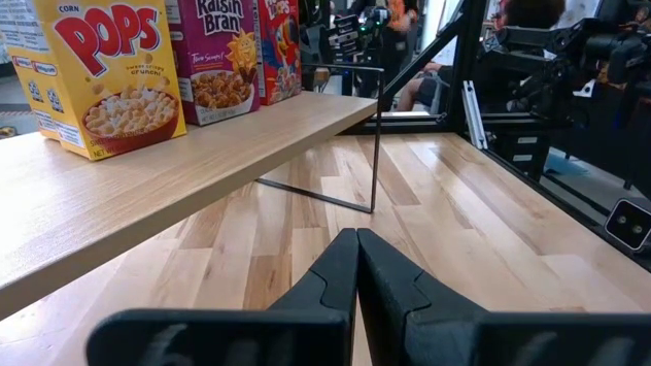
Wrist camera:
Comparing pixel 278,96 and pixel 431,187, the more distant object is pixel 431,187.
The range from the camera to pixel 487,235 is 38.9 cm.
The camera is separated from pixel 202,137 by 26.2 cm.
The front-to-back separation from pixel 435,245 back to pixel 240,210 is 7.4 cm.
From where the picture was taken, pixel 56,26 is about 18.5 cm away.
